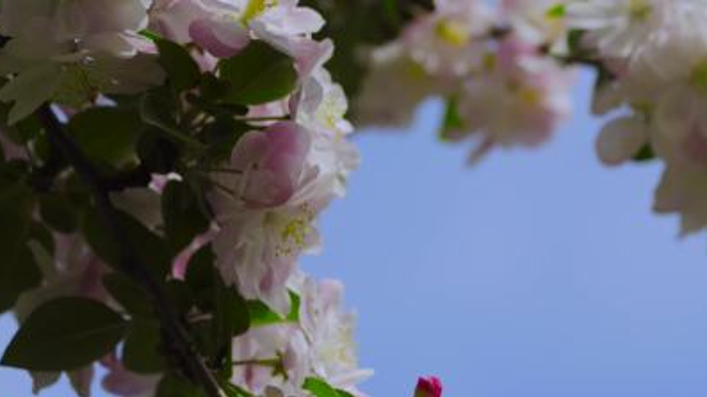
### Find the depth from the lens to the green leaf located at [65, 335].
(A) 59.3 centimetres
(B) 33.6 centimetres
A

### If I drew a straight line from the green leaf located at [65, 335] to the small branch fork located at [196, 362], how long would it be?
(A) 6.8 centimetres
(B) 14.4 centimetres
A

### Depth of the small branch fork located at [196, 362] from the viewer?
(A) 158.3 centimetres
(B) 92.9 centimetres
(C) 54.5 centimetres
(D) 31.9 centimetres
C

